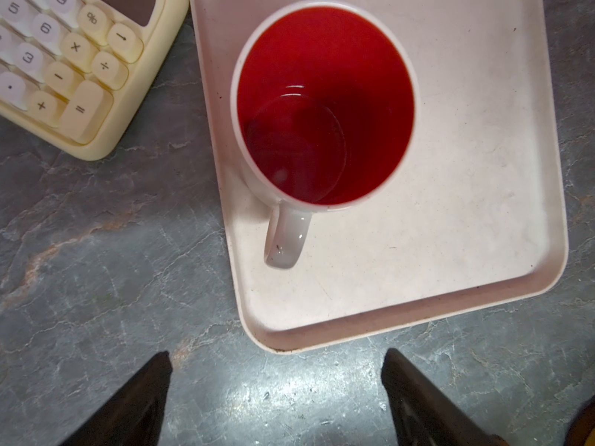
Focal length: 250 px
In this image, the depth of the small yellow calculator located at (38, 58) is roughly 13.5 centimeters.
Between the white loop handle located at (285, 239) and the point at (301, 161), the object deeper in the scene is the point at (301, 161).
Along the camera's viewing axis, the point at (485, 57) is 22.0 centimeters out.
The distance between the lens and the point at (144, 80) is 15.6 centimeters.
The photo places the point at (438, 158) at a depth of 21.3 centimeters.
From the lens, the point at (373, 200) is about 20.2 centimeters away.
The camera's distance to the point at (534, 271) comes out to 23.2 centimeters.
